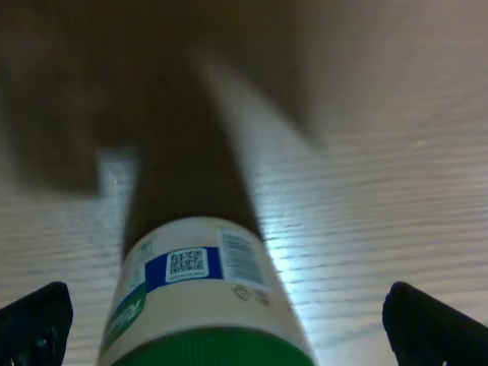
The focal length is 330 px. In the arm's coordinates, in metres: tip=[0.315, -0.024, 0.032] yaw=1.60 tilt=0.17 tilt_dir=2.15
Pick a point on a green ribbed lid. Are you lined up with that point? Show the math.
Green ribbed lid: at (212, 346)
Going straight down, the gripper lands at: (207, 229)
Offset right in the picture ≈ -0.006 m
Offset up in the picture ≈ 0.008 m, ignoring height (the point only appears below the landing spot because of the viewpoint)
Picture right, in the arm's axes = (cos(yaw), sin(yaw)) = (cos(1.60), sin(1.60)) = (-0.029, 1.000)
Picture up, in the arm's axes = (-sin(yaw), cos(yaw)) = (-1.000, -0.029)
Move = offset right · picture right + offset up · picture up = -0.006 · (-0.029, 1.000) + 0.008 · (-1.000, -0.029) = (-0.008, -0.006) m
Target = tip + move = (0.315, -0.024) + (-0.008, -0.006) = (0.307, -0.030) m
Length of the move = √((-0.008)² + (-0.006)²) = 0.010 m
Lined up (within 0.02 m)? 0.010 < 0.02, so yes
